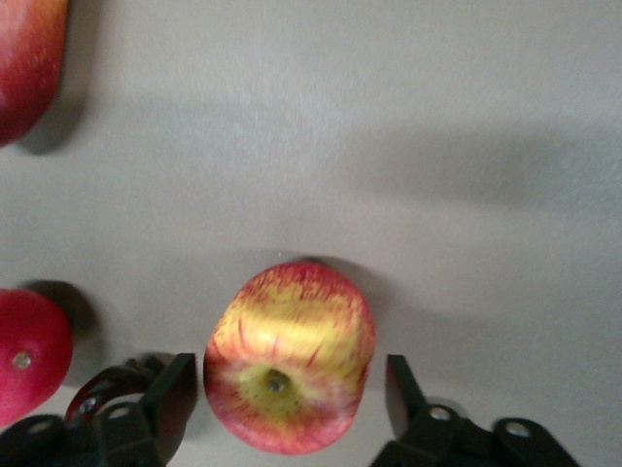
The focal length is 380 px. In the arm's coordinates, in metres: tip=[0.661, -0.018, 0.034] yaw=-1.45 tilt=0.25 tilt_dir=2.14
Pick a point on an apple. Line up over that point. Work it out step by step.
Apple: at (289, 354)
Going straight down, the gripper lands at: (290, 380)
Error right in the picture ≈ 0.008 m
Error up in the picture ≈ 0.027 m
Picture right, in the arm's axes = (cos(yaw), sin(yaw)) = (cos(-1.45), sin(-1.45)) = (0.121, -0.993)
Picture up, in the arm's axes = (-sin(yaw), cos(yaw)) = (0.993, 0.121)
Move = error right · picture right + error up · picture up = 0.008 · (0.121, -0.993) + 0.027 · (0.993, 0.121) = (0.028, -0.005) m
Target = tip + move = (0.661, -0.018) + (0.028, -0.005) = (0.689, -0.023) m
Distance to move = √(0.028² + (-0.005)²) = 0.028 m
Lined up to begin with (within 0.02 m)? 0.028 ≥ 0.02, so no
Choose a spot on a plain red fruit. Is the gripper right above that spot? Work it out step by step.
Plain red fruit: at (24, 354)
Going straight down, the gripper lands at: (290, 380)
Error right in the picture ≈ -0.141 m
Error up in the picture ≈ 0.000 m
Picture right, in the arm's axes = (cos(yaw), sin(yaw)) = (cos(-1.45), sin(-1.45)) = (0.121, -0.993)
Picture up, in the arm's axes = (-sin(yaw), cos(yaw)) = (0.993, 0.121)
Move = error right · picture right + error up · picture up = -0.141 · (0.121, -0.993) + 0.000 · (0.993, 0.121) = (-0.017, 0.140) m
Target = tip + move = (0.661, -0.018) + (-0.017, 0.140) = (0.644, 0.122) m
Distance to move = √((-0.017)² + 0.140²) = 0.141 m
Lined up (within 0.02 m)? 0.141 ≥ 0.02, so no
